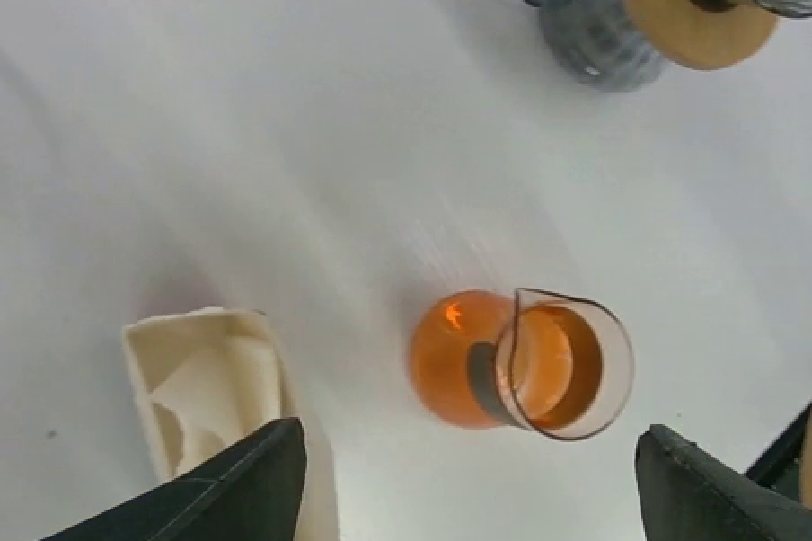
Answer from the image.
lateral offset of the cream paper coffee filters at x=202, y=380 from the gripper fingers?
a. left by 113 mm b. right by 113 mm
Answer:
a
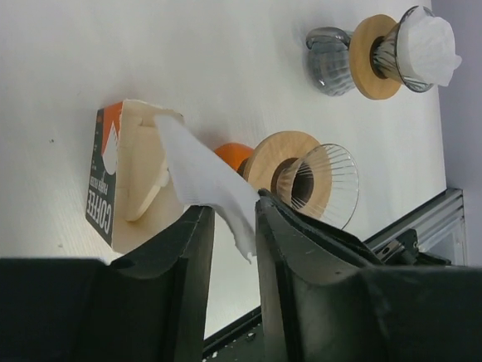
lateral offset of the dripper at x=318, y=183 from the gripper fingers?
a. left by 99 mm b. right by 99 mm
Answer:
b
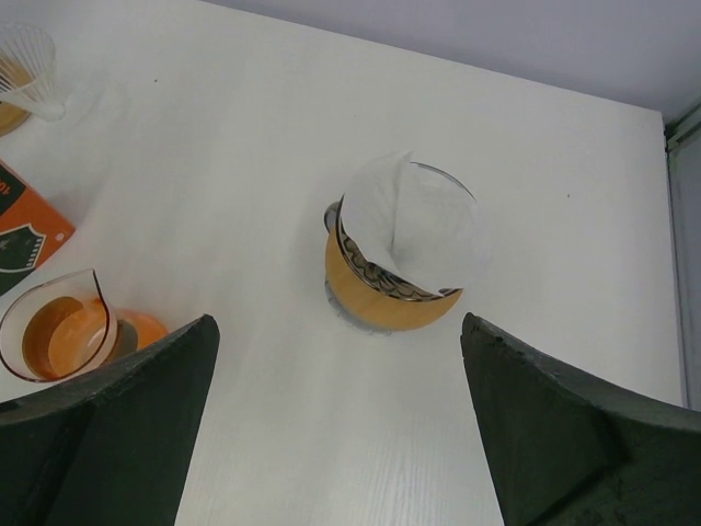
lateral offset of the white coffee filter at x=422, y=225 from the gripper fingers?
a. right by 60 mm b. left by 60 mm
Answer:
a
